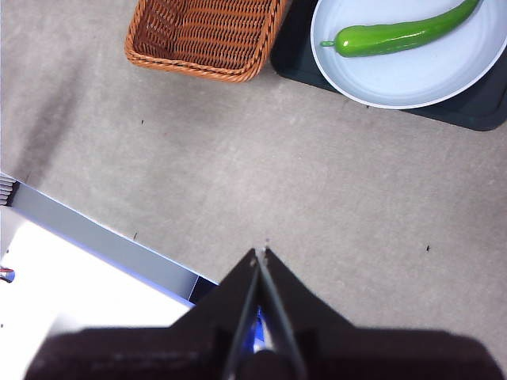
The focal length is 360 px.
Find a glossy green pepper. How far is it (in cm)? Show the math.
Position in the image: (403, 33)
Opposite edges: (399, 22), (406, 49)
Size in pixels = √((406 - 399)² + (49 - 22)²) = 28 px
Real size ≈ 2.8 cm
Distance = focal length · real size / size in pixels = 360 · 2.8 / 28 = 36.0 cm
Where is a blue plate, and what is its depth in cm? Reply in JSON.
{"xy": [412, 75], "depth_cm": 38.5}
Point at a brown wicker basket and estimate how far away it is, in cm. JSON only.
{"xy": [207, 36], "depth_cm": 46.6}
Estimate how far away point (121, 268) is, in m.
0.496
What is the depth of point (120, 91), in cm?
51.4
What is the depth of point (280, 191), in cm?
41.4
